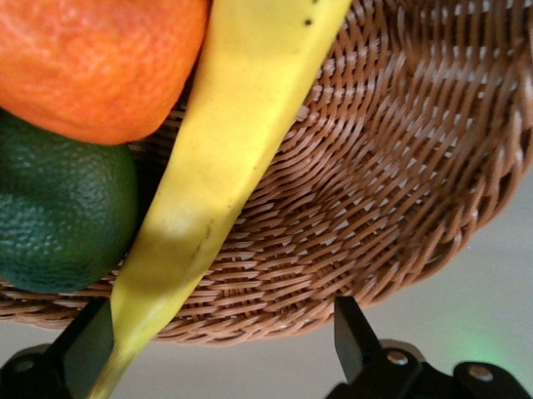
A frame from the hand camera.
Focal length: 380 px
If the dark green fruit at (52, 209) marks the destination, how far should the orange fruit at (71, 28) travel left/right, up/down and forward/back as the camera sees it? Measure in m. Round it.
0.03 to the left / 0.05 down / 0.04 forward

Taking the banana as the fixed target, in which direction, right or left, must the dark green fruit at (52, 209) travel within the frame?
right

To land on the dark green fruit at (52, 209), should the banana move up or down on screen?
down

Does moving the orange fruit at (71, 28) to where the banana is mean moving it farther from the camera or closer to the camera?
farther

